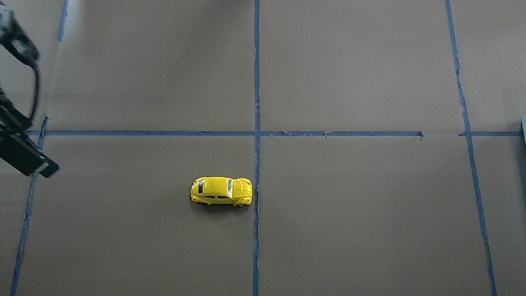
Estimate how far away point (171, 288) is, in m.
0.796
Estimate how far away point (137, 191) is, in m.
0.856
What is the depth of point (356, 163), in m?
0.882
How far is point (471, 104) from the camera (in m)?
0.924
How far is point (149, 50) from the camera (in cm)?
96.6
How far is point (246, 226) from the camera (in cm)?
83.2
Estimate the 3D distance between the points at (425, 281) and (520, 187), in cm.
25.6
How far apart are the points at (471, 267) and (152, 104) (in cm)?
64.9
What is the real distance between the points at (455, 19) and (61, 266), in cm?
90.4
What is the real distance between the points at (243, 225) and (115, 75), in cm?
40.0
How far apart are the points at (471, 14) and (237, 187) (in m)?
0.624
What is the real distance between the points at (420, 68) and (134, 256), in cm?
65.5
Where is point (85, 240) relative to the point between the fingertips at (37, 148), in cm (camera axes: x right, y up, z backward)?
-0.8, -14.2, -18.7
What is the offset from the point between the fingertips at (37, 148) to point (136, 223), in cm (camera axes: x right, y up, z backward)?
7.8, -11.3, -19.9
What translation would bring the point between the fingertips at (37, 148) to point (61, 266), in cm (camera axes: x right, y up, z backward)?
-4.2, -18.5, -16.9
